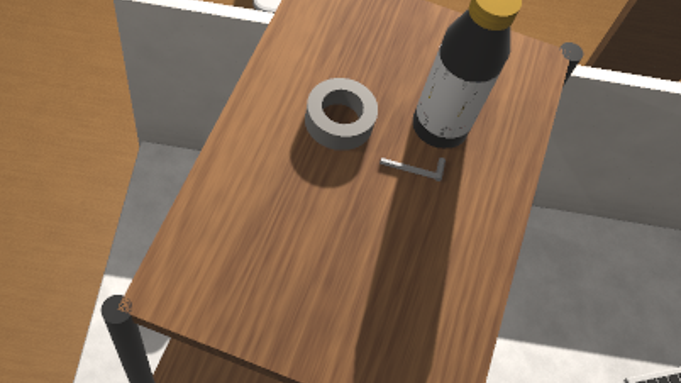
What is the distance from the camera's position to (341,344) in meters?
0.494

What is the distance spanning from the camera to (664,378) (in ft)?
3.923

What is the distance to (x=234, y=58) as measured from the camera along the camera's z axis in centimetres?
109.9

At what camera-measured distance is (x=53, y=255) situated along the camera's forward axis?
206.9 cm

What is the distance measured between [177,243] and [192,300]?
0.145 ft

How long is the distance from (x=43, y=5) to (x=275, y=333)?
233.9 centimetres

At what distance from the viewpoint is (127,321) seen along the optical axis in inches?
19.05

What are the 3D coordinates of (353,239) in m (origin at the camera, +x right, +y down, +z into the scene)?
(0.008, 0.035, 0.534)

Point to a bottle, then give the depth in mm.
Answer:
(466, 66), 502 mm

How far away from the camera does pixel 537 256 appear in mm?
1292

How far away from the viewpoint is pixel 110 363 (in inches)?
43.13

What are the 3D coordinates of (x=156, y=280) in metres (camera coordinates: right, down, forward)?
(-0.125, 0.060, 0.497)

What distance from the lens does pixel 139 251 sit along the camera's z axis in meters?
1.191
